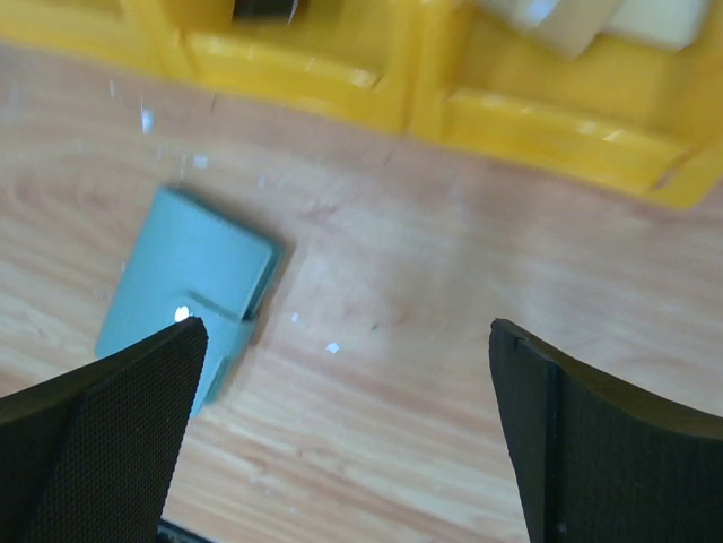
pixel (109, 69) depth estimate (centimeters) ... 27.6
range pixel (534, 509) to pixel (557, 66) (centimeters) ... 19.2
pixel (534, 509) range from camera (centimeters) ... 11.1
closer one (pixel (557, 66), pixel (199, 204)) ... pixel (557, 66)
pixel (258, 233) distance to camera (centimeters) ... 26.4
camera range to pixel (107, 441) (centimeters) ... 9.4
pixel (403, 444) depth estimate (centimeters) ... 25.5
